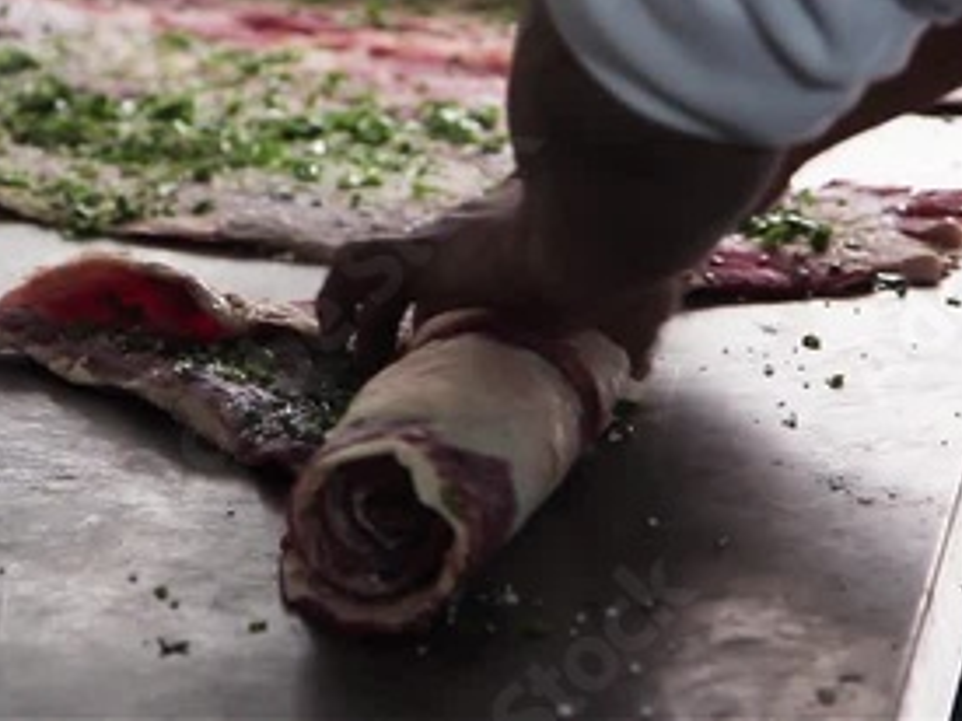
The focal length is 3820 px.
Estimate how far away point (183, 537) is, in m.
1.92
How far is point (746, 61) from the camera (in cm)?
165.4
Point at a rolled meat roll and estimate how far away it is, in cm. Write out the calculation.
Location: (439, 467)
Edge pixels: (292, 607), (596, 334)
Size in pixels = √((596 - 292)² + (607 - 334)²) = 409 px
Physical size ≈ 20.0 cm
Depth = focal length × physical size / size in pixels = 3820 × 20.0 / 409 = 186.8 cm
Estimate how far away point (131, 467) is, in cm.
200.1
